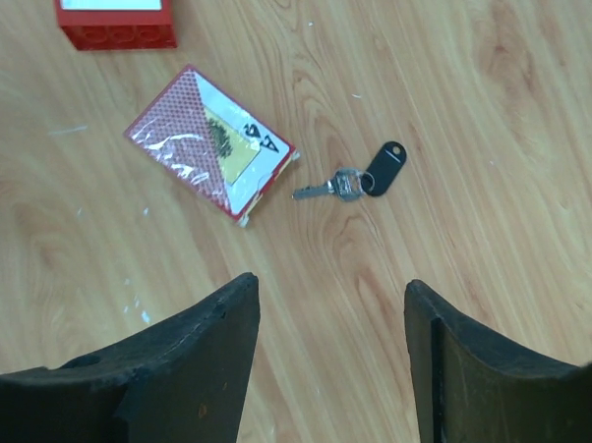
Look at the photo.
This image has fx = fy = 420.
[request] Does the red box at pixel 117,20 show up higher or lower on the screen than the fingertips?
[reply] Higher
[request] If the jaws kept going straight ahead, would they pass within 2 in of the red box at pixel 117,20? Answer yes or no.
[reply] No
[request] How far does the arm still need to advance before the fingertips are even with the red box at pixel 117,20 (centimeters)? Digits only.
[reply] 18.1
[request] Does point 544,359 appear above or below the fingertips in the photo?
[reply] Below
